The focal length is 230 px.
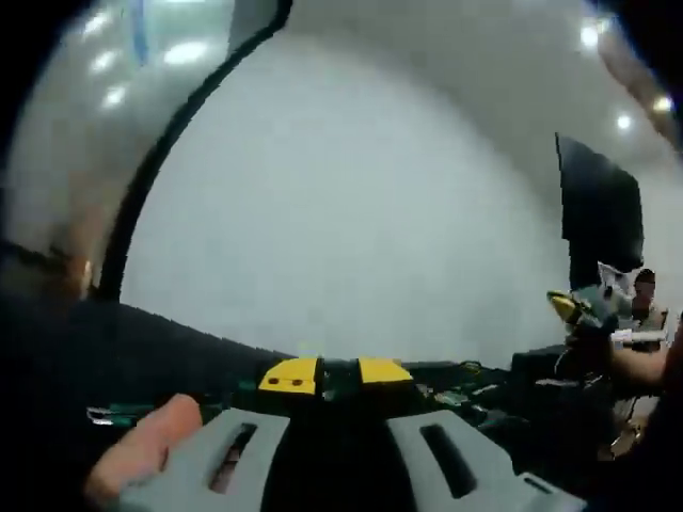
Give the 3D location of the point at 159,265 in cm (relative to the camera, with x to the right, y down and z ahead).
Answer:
(-55.2, 3.1, 49.6)

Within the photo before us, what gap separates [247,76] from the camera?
67.1 cm

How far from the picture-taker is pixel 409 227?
2.719ft

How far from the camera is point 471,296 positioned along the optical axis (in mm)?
907

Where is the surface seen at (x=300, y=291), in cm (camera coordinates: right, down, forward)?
(-13.6, 10.9, 64.9)

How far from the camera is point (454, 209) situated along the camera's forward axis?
3.093 ft

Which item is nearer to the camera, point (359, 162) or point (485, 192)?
point (359, 162)

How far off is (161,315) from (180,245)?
0.216 metres

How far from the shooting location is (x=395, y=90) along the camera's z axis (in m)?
0.955

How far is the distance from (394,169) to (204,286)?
0.796 m

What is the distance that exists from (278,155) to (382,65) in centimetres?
93.7

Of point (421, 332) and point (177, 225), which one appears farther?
point (421, 332)

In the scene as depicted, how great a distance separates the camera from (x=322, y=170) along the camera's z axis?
0.736 m

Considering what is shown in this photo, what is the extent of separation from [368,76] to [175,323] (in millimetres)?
1342

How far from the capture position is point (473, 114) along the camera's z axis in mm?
1193

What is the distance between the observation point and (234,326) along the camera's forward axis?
55.9 centimetres

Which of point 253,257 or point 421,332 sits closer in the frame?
point 253,257
